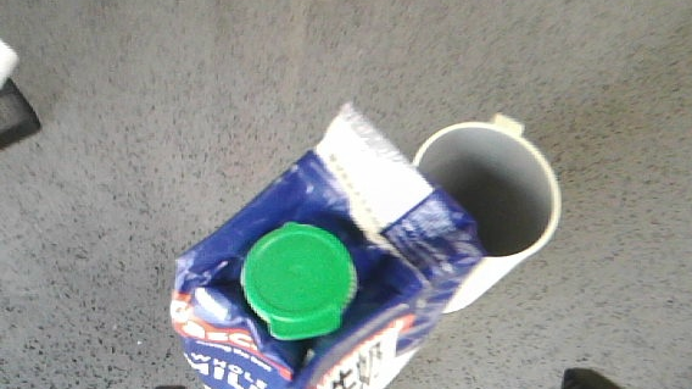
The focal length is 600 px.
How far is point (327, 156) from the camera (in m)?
0.182
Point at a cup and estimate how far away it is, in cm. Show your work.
Pixel: (485, 166)
Edge pixels: (475, 122), (507, 273)
Span in pixels = sqrt((507 - 475)**2 + (273 - 122)**2) = 154 px
Real span ~ 8.7 cm
Distance = focal length * real span / span in pixels = 600 * 8.7 / 154 = 33.9 cm
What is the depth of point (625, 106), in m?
0.492
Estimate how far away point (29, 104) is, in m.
0.387
